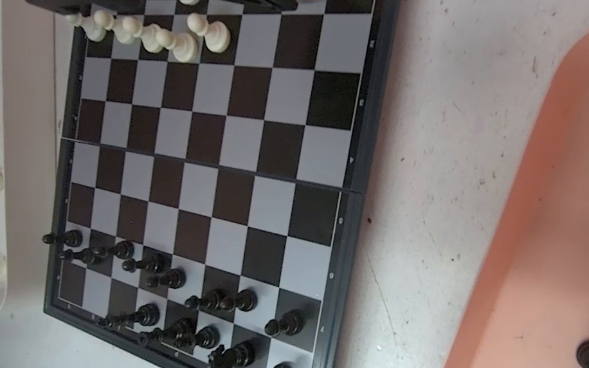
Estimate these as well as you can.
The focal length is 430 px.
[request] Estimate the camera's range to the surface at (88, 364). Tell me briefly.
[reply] Maybe 35.3 cm.
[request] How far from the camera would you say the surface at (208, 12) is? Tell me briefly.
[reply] I'd say 28.7 cm.
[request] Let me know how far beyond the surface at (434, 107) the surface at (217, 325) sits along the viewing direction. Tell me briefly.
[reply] My estimate is 3.7 cm.
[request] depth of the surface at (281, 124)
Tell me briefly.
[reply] Approximately 24.8 cm.
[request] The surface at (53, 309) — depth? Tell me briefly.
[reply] It's roughly 34.6 cm from the lens.
